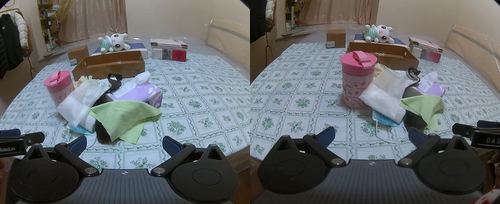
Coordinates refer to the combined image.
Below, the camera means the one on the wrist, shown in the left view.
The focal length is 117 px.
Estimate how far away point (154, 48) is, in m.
0.64
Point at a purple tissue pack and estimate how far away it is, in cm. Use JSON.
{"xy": [140, 94], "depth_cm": 29.5}
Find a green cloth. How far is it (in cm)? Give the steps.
Pixel: (125, 116)
Edges: (122, 140), (126, 100)
Size in the image = sqrt((126 - 122)^2 + (140 - 100)^2) = 40 px
Physical size: about 9.7 cm
Distance = focal length * physical size / size in the image = 117 * 9.7 / 40 = 28.4 cm
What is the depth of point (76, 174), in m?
0.05
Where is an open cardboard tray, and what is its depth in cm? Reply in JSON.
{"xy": [109, 66], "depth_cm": 47.3}
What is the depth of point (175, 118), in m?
0.31
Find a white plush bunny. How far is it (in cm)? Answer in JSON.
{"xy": [115, 42], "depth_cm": 61.9}
